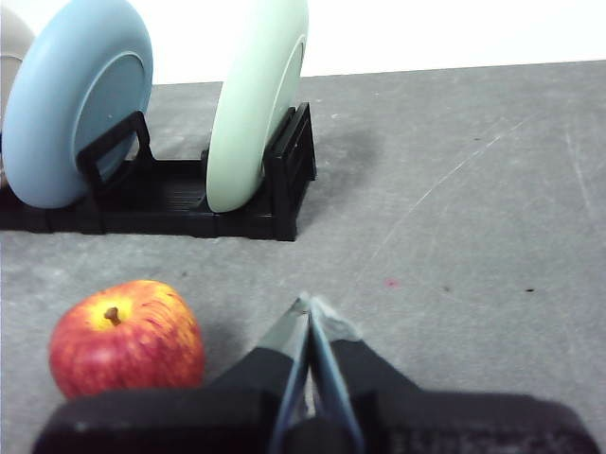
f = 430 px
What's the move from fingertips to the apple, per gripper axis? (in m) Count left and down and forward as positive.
[0.085, 0.051, 0.057]
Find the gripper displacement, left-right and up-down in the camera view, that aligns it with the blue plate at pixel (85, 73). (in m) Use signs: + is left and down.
[0.166, -0.063]
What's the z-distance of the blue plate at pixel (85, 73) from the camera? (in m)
0.317
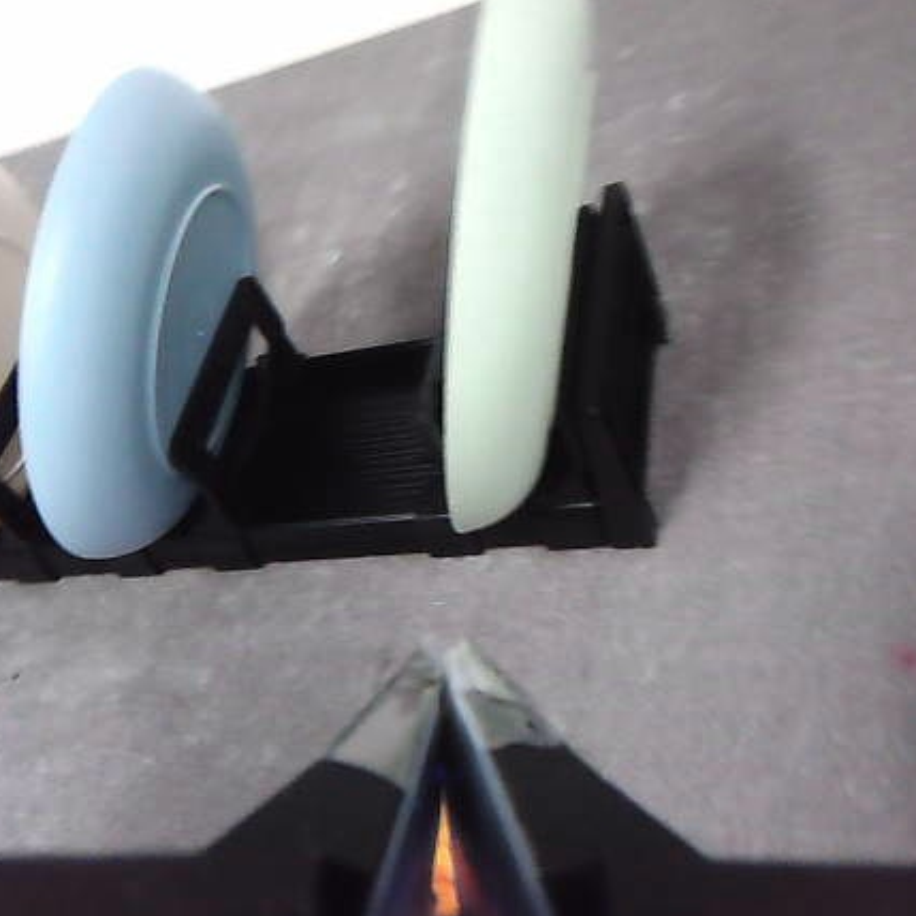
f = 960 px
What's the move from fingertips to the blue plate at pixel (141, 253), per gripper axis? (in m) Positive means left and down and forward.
[0.101, -0.028, 0.215]
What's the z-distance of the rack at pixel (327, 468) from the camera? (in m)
0.447
